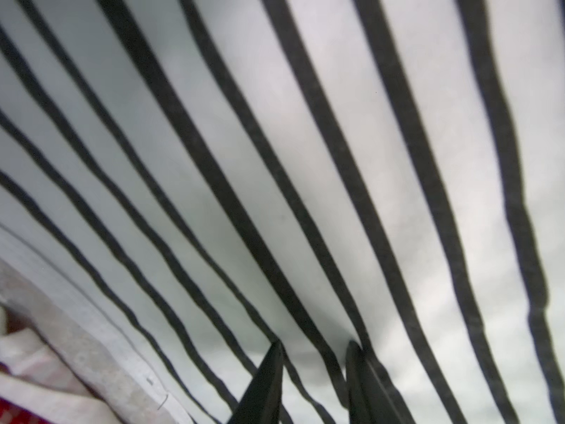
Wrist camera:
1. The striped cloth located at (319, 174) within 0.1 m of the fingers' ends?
yep
